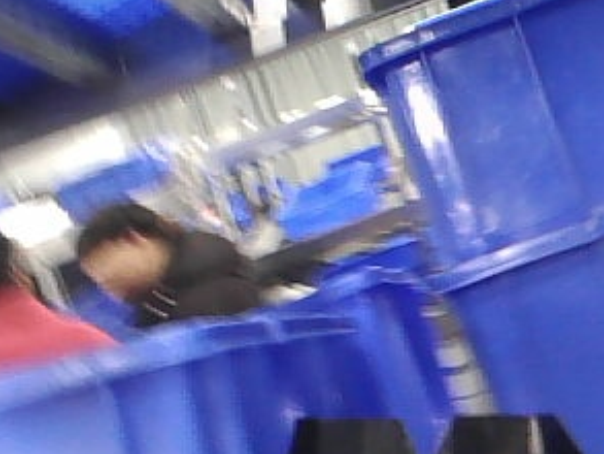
Does point 510,308 lie beyond 1000 mm of the camera?
=> No.
I need to know which of point 353,442 and point 495,384 is farther from the camera. Tell me briefly.
=> My answer is point 495,384.
Do you think point 178,358 or point 510,434 is closer to the camera? Tell me briefly.
=> I'd say point 510,434.
Point 240,9 — depth? Answer in millimetres. Roughly is fine. Tell me briefly.
=> 1027 mm or so.
Quick one: depth of point 582,263? Answer in millimetres. Roughly is fine. Tell me briefly.
=> The camera is 649 mm from point 582,263.
